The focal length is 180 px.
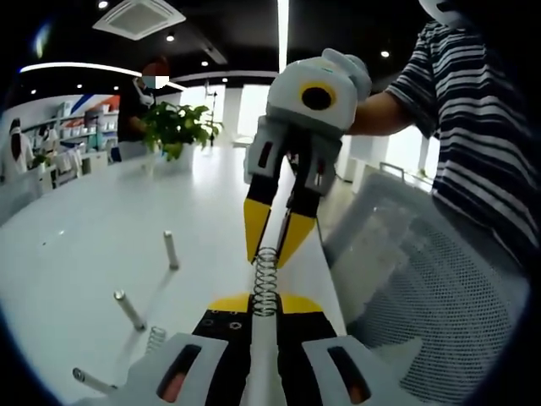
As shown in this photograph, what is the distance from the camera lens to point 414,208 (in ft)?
0.636

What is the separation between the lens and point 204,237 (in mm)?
306

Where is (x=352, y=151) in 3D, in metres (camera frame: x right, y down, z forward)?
(2.319, -1.579, 4.294)

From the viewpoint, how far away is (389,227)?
0.739 ft

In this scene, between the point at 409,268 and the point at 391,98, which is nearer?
the point at 409,268

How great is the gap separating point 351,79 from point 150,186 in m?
0.633

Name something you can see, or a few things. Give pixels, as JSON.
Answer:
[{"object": "mesh chair", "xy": [423, 279]}, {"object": "spring", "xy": [265, 282]}]

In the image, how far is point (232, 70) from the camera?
3573mm

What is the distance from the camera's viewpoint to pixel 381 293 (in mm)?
191

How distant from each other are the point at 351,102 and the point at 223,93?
5232mm

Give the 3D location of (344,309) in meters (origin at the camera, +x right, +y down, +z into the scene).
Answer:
(0.117, 0.150, 0.222)

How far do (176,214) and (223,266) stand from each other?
20.1 centimetres

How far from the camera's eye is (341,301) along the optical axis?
0.237 meters

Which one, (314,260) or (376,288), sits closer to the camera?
(376,288)

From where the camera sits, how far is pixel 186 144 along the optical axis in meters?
0.677

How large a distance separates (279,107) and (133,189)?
1.935ft

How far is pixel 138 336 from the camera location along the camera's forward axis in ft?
0.373

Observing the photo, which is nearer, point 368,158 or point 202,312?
point 202,312
